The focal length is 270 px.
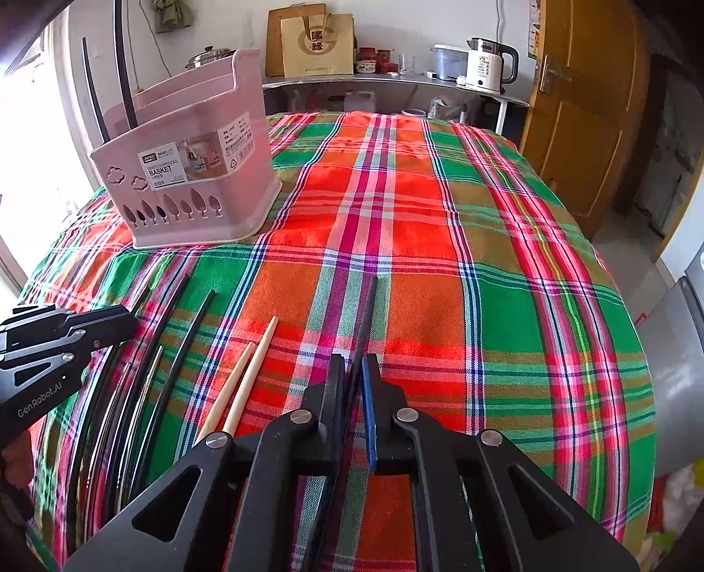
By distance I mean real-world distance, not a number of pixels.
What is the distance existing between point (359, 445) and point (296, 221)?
0.525ft

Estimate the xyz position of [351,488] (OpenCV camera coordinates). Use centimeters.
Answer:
(0.1, 8.0, 9.2)

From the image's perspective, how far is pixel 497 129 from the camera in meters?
0.832

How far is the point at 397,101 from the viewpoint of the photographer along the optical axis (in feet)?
3.724

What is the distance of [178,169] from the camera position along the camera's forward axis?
0.470 ft

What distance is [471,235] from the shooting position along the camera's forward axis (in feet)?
0.594

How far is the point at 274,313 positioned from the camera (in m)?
0.147

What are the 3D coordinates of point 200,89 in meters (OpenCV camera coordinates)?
(-0.109, -0.150, 0.132)

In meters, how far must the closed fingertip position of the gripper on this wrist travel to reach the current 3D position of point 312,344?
0.024

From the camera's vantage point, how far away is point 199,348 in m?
0.134

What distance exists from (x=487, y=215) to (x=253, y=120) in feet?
0.661

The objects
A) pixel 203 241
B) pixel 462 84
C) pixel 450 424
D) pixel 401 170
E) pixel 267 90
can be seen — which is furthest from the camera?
pixel 267 90

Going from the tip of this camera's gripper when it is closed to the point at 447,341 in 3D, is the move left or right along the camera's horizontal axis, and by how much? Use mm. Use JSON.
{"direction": "right", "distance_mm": 49}

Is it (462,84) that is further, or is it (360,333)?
(462,84)

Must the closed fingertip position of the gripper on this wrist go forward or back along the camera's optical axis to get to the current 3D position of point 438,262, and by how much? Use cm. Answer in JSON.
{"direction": "forward", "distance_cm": 3.5}

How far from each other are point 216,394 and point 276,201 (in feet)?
0.540

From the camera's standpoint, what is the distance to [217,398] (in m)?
0.114

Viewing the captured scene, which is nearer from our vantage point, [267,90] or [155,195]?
[155,195]

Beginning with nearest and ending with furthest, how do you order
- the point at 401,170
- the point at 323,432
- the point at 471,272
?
the point at 323,432 < the point at 471,272 < the point at 401,170

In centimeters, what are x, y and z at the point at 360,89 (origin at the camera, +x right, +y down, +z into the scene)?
(5.0, -104.0, 107.6)

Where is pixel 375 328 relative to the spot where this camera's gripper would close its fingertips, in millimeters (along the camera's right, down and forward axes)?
(12, -19, 9)

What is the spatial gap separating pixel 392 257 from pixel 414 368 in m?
0.074

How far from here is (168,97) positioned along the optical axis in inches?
5.16

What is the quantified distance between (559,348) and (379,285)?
0.387ft

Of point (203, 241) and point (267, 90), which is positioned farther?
point (267, 90)

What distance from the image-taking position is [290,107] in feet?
3.677

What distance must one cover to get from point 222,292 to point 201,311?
0.061ft
